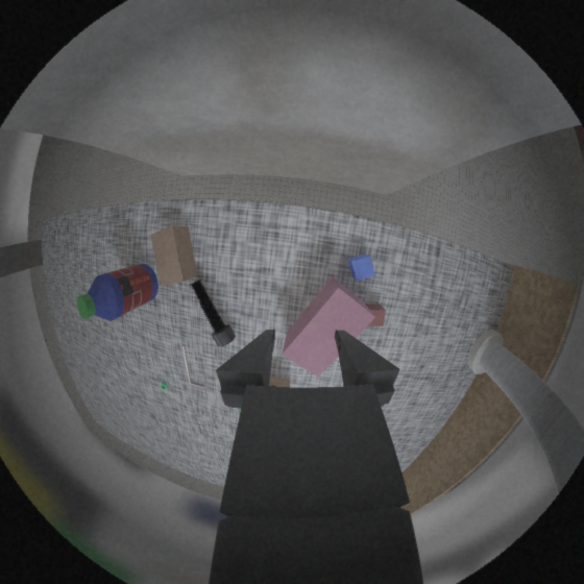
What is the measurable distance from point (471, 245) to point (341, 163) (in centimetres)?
108.2

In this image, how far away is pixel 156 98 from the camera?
10.06 inches

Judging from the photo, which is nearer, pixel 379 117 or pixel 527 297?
pixel 527 297

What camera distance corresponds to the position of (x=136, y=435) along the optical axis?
1.474 feet

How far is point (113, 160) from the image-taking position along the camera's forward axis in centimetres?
100.3

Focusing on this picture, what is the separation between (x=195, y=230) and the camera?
0.259 meters

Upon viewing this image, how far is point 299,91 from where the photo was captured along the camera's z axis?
284mm

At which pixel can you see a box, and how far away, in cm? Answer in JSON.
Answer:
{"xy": [174, 254], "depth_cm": 22.8}

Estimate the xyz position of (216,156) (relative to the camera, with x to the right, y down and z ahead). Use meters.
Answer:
(-0.328, -0.586, 0.731)

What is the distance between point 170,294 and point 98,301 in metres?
0.121

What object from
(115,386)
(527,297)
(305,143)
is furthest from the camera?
(305,143)

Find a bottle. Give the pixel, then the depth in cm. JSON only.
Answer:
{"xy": [119, 292], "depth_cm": 20.2}

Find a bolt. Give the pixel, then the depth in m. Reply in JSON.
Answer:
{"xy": [213, 316], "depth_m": 0.268}

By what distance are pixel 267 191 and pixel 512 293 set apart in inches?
44.50

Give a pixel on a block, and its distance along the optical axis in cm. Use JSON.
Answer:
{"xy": [322, 324], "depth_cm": 21.7}

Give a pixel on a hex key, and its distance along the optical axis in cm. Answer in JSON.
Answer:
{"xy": [188, 371], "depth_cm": 32.1}

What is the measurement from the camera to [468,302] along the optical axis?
0.254 m

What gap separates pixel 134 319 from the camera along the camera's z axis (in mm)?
309

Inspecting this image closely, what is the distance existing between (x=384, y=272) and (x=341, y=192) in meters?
0.930

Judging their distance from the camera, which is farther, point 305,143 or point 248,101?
point 305,143

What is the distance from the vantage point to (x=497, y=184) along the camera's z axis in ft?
2.773

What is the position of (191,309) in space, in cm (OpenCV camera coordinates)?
(-15.3, 2.6, 29.1)
